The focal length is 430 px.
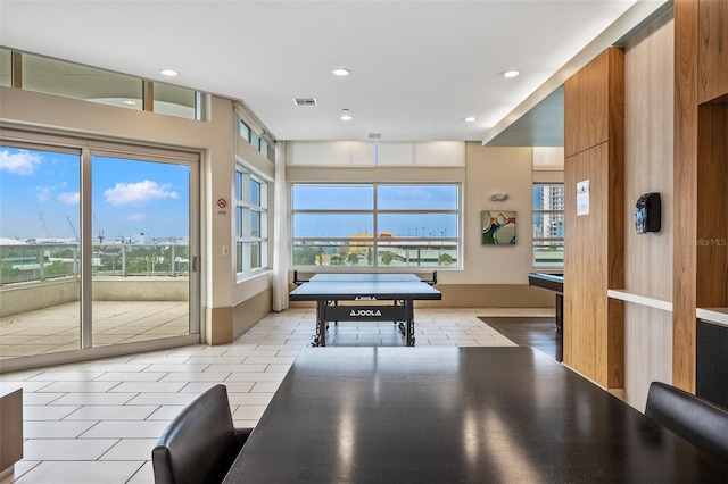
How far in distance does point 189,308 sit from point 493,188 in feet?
18.6

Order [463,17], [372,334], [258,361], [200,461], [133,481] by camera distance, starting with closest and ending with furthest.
[200,461] < [133,481] < [463,17] < [258,361] < [372,334]

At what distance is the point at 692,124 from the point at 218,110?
15.6 feet

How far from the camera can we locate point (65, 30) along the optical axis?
11.9 ft

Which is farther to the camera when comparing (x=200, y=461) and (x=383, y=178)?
(x=383, y=178)

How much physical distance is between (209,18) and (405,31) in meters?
1.59

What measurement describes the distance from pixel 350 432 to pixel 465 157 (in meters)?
7.61

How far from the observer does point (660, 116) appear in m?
3.10

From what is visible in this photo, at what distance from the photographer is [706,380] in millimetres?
2379

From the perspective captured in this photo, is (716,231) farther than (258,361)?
No

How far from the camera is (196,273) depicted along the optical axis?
5449 millimetres

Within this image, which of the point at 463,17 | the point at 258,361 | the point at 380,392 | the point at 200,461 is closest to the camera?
the point at 200,461

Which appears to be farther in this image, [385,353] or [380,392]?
[385,353]

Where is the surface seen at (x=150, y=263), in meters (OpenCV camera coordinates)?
(-2.57, 0.25, 5.21)

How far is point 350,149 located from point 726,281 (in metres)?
6.53

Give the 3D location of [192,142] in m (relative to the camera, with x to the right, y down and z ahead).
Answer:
(-2.06, -1.20, 5.22)

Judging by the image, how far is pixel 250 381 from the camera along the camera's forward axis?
407 cm

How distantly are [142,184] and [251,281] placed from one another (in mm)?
2118

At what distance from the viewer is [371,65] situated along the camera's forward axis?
437 centimetres

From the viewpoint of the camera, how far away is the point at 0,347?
4.27 m

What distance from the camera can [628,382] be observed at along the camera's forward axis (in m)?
3.48

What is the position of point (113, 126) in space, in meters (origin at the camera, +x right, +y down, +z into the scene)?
(-2.71, -1.25, 4.68)

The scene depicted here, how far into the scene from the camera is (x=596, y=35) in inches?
148
